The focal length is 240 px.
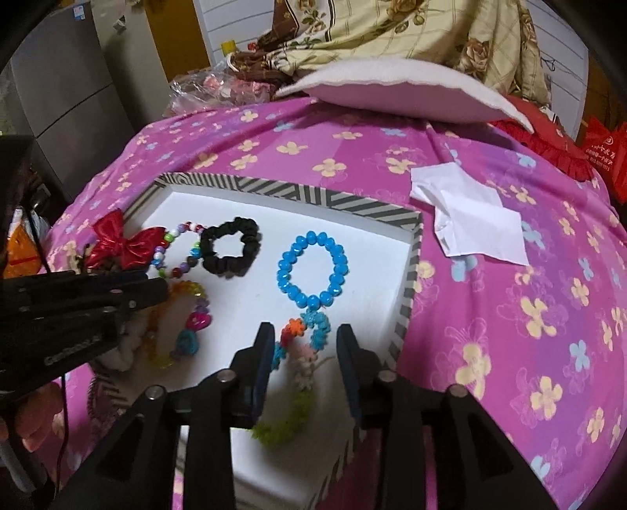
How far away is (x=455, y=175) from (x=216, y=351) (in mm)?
294

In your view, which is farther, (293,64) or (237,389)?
(293,64)

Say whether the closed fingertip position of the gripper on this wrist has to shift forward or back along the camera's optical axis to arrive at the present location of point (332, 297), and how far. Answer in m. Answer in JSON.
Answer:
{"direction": "forward", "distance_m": 0.040}

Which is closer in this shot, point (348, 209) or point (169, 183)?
point (348, 209)

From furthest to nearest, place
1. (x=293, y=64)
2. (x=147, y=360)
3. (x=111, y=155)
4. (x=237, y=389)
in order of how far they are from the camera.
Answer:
(x=111, y=155)
(x=293, y=64)
(x=147, y=360)
(x=237, y=389)

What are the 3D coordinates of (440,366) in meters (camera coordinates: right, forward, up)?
(0.092, 0.131, -0.065)

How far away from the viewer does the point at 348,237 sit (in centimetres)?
20.4

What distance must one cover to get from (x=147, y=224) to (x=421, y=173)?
35.3cm

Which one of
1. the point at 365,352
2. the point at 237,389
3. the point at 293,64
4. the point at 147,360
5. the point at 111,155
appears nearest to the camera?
the point at 237,389

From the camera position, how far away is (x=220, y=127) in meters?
0.453

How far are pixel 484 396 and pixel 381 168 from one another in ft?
0.871

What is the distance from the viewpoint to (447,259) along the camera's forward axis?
179 millimetres

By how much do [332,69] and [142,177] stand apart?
0.411m

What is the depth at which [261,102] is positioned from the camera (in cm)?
59.9

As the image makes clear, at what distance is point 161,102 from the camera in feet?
3.470

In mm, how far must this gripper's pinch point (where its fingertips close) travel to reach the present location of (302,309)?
44

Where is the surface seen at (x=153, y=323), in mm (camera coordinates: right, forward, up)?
(-129, 176, -48)

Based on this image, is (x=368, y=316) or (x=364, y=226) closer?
(x=368, y=316)

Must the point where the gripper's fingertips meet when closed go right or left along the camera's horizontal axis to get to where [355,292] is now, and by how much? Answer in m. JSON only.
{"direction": "right", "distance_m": 0.038}

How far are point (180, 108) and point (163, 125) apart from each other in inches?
3.88

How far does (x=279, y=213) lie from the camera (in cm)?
23.3

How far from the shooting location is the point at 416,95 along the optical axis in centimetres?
26.7

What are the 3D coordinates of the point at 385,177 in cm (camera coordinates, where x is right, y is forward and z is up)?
(9.8, 25.7, 10.7)

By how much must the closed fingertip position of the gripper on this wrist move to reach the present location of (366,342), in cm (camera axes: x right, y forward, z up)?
(4.1, 2.2, -1.3)

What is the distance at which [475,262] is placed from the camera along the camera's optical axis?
16.0cm

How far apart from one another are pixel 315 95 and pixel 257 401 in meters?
0.412

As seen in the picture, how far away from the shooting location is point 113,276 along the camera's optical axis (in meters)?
0.134
